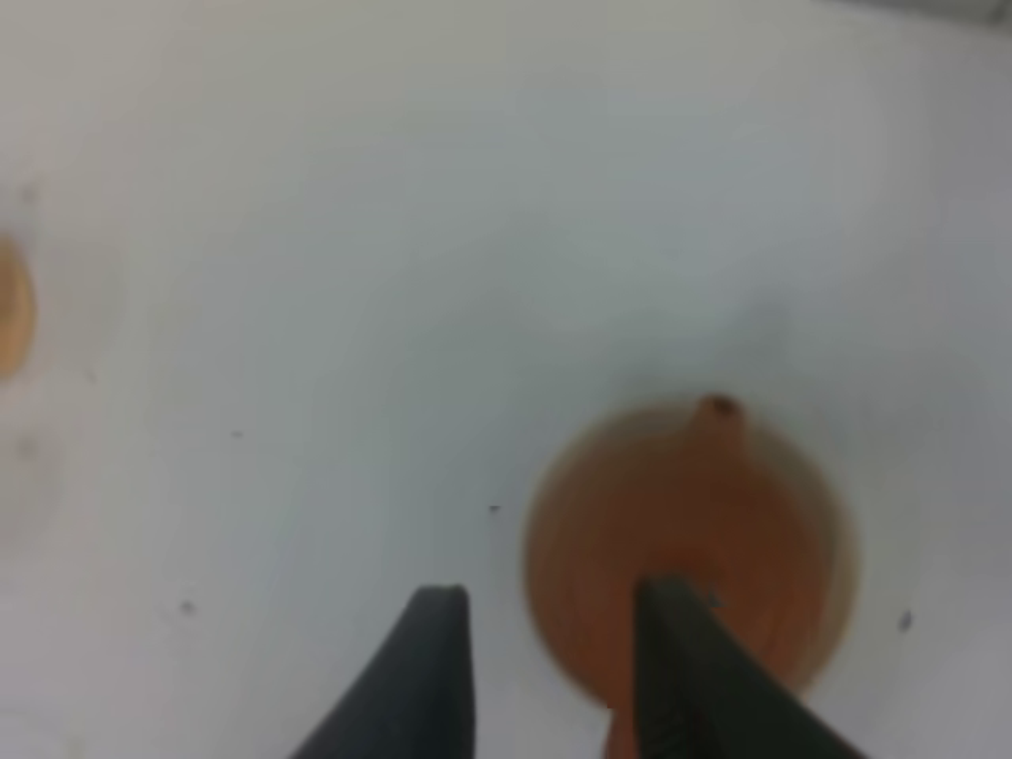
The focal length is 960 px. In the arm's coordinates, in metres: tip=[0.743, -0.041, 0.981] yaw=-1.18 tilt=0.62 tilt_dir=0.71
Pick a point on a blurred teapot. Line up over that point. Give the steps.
Blurred teapot: pixel (698, 530)
Going straight down, the gripper lands at: (623, 585)
Offset right in the image ≈ 0.023 m
Offset up in the image ≈ 0.016 m
Image right, in the arm's axes = (cos(yaw), sin(yaw)) = (cos(-1.18), sin(-1.18)) = (0.381, -0.925)
Image up, in the arm's axes = (-sin(yaw), cos(yaw)) = (0.925, 0.381)
Move = offset right * image right + offset up * image up = 0.023 * (0.381, -0.925) + 0.016 * (0.925, 0.381) = (0.024, -0.015) m
Target = tip + move = (0.743, -0.041) + (0.024, -0.015) = (0.767, -0.056) m
Length of the move = sqrt(0.024^2 + (-0.015)^2) = 0.028 m
Lined up already (within 0.02 m)? 0.028 >= 0.02, so no
